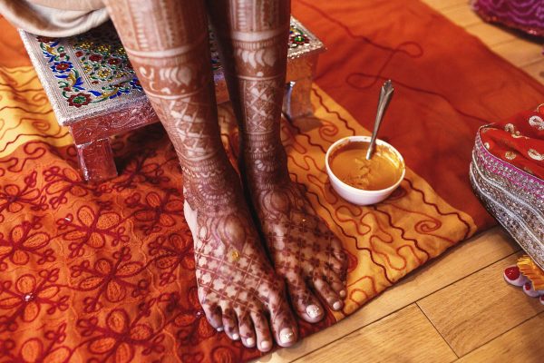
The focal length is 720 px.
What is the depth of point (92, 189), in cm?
102.6
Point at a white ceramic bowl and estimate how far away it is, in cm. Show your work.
Location: (357, 191)
Opposite edges: (325, 157), (393, 191)
Apparent size = √((393 − 325)² + (191 − 157)²) = 76 px
True size ≈ 10.4 cm
Distance = focal length × true size ÷ apparent size = 720 × 10.4 ÷ 76 = 98.5 cm
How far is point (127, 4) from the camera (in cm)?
73.8
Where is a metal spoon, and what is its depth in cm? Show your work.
Location: (380, 114)
Opposite edges: (367, 159), (390, 80)
Apparent size = √((390 − 367)² + (159 − 80)²) = 82 px
True size ≈ 10.6 cm
Distance = focal length × true size ÷ apparent size = 720 × 10.6 ÷ 82 = 93.1 cm
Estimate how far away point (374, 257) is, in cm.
95.8
